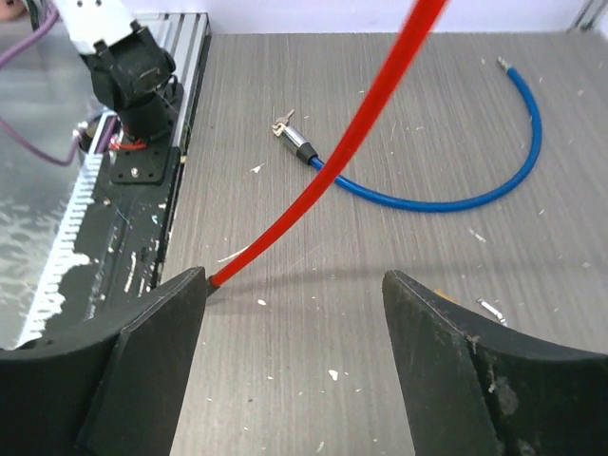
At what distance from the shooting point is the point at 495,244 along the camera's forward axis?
444 millimetres

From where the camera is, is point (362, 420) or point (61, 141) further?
point (61, 141)

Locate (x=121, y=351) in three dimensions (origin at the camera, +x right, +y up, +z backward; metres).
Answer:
(-0.038, -0.026, -0.080)

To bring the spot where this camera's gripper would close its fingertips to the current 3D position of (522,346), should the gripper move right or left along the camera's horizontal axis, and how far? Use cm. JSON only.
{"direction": "right", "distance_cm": 4.6}

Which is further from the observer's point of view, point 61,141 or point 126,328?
point 61,141

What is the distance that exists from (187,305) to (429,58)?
25.70 inches

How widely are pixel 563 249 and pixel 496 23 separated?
0.507 meters

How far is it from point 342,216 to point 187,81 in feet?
1.160

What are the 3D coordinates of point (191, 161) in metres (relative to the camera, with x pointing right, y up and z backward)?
(-0.149, 0.097, -0.517)

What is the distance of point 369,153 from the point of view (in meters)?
0.520

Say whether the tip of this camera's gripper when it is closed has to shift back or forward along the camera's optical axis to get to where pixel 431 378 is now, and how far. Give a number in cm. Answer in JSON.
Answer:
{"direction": "back", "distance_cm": 5.3}

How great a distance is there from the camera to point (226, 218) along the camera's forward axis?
466mm

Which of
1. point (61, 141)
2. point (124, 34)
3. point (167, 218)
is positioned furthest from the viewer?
point (61, 141)

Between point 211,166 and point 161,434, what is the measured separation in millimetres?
441

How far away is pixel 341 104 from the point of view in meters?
0.574

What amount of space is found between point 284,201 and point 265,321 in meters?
0.158

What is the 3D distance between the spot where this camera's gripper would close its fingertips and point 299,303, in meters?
0.267

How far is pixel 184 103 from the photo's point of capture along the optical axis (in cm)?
57.3

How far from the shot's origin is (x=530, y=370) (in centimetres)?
5.5

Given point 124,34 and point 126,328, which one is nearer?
point 126,328

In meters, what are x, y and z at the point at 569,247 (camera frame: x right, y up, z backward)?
(0.324, -0.018, -0.442)

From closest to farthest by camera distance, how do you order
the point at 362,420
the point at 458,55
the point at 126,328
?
the point at 126,328 < the point at 362,420 < the point at 458,55

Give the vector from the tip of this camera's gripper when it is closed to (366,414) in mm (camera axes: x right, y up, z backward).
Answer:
(66, -155, -202)

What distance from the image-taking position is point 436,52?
0.639 m

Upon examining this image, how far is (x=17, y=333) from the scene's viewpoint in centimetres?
39.2

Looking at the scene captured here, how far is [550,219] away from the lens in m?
0.462

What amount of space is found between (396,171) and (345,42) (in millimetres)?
302
